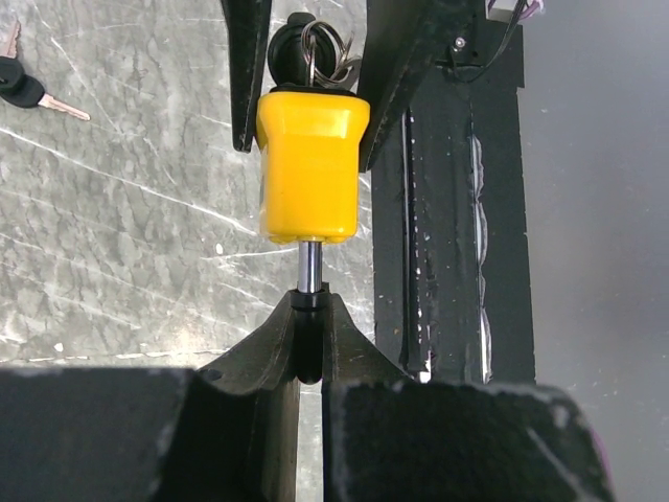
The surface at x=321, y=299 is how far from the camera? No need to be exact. ~12 cm
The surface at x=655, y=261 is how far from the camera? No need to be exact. ~43 cm
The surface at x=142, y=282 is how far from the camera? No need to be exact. ~33 cm
